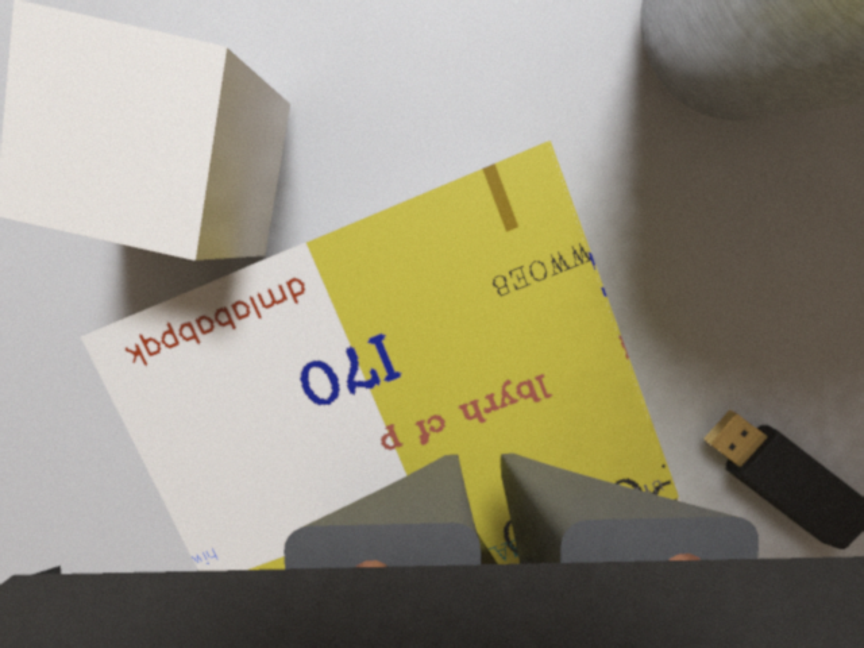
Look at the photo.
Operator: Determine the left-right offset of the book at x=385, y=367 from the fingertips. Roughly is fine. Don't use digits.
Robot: two centimetres to the left
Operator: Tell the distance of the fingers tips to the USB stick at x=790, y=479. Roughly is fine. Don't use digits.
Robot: ten centimetres
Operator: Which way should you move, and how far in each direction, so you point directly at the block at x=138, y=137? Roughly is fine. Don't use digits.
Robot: seven centimetres to the left, seven centimetres up
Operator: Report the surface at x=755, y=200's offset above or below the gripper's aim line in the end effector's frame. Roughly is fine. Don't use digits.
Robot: six centimetres up
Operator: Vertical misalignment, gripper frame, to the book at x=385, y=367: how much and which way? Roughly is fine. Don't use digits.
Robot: two centimetres up
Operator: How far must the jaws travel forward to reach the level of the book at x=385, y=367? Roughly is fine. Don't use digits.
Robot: two centimetres
